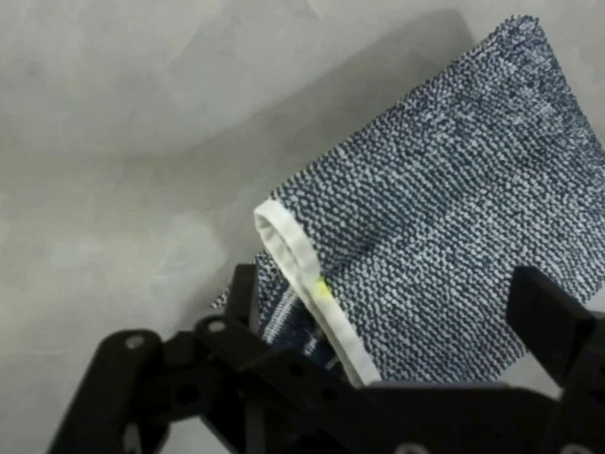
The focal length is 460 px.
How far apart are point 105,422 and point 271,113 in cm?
18.3

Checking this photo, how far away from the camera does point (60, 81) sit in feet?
0.679

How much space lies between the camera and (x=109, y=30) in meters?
0.210

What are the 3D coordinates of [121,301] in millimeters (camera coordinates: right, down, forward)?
(-89, 37, 229)

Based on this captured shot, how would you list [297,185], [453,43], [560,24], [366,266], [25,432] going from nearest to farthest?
[297,185]
[366,266]
[25,432]
[453,43]
[560,24]

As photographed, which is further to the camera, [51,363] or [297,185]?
[51,363]

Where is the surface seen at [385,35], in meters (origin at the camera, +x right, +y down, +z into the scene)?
(0.045, -0.104, 0.252)

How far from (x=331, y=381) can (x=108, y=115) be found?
0.178 m

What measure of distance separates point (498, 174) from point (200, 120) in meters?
0.143

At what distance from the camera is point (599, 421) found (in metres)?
0.076

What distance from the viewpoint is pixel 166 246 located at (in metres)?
0.232

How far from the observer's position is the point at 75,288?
8.70 inches

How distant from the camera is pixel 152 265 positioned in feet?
0.757

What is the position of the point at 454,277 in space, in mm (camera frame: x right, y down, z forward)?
(68, 23, 208)

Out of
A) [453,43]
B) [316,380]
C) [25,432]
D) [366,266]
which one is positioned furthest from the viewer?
[453,43]

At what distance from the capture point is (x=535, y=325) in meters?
0.143

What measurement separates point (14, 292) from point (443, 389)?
200 millimetres

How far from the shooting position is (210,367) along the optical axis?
0.362 ft

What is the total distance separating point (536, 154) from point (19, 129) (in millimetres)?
232

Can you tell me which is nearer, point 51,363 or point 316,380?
point 316,380

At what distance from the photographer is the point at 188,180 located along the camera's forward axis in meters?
0.230

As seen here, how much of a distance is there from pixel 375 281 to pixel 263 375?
0.119 meters

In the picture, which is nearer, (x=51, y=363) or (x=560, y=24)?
(x=51, y=363)
